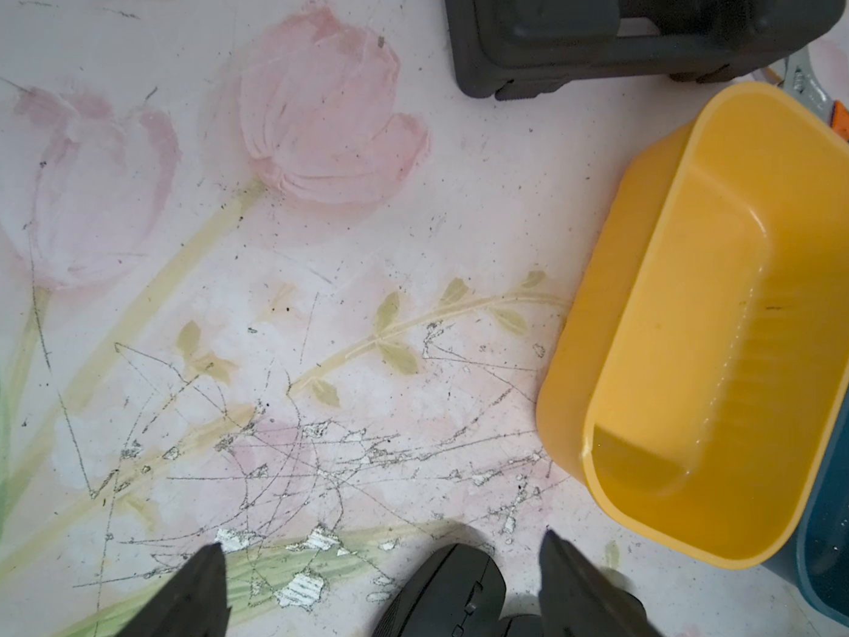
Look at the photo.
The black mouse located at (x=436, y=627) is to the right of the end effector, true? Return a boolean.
true
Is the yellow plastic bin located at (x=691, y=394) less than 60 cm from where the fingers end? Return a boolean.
true
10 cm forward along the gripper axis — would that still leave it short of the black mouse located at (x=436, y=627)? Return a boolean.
false
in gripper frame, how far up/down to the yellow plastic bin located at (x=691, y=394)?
down: 8.2 cm
